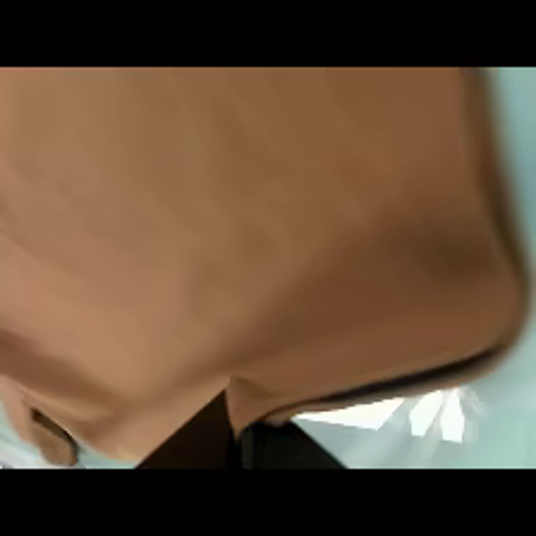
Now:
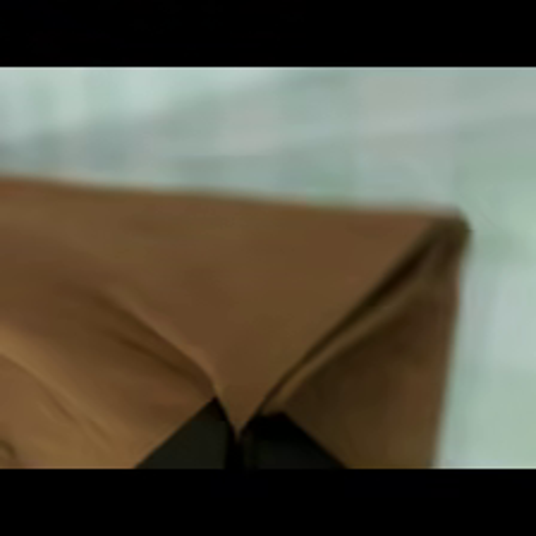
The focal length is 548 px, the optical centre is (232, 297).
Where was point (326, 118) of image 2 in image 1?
out of view
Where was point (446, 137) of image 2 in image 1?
out of view
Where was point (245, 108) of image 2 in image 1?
out of view
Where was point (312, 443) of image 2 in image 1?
on the gripper
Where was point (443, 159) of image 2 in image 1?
out of view
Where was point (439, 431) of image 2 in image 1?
out of view
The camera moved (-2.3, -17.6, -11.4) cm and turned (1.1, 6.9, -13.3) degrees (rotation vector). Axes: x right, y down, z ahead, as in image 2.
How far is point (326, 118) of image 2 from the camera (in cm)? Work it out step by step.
In image 1: out of view, so can't triangulate
Depth ≈ 22.8 cm
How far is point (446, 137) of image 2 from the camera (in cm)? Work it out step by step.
In image 1: out of view, so can't triangulate
Depth ≈ 19.6 cm
